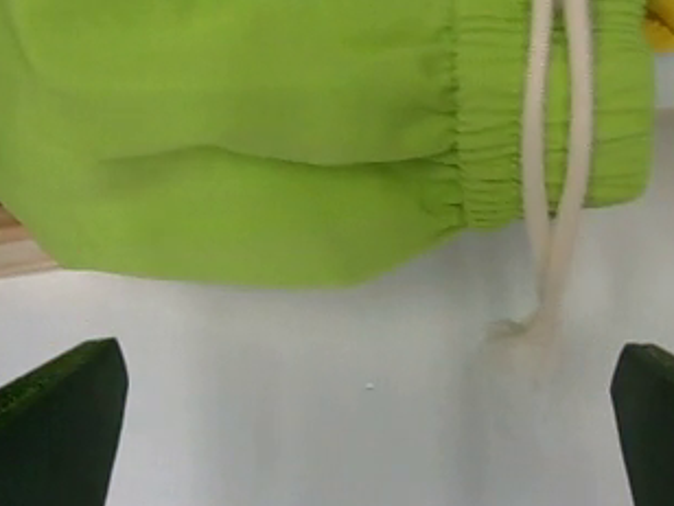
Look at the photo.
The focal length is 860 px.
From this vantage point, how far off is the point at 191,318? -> 0.418 m
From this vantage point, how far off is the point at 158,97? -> 0.217 m
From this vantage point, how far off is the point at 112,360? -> 0.143 m
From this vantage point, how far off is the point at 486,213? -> 0.219 m
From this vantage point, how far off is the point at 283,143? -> 0.217 m
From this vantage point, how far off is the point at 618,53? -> 0.194 m
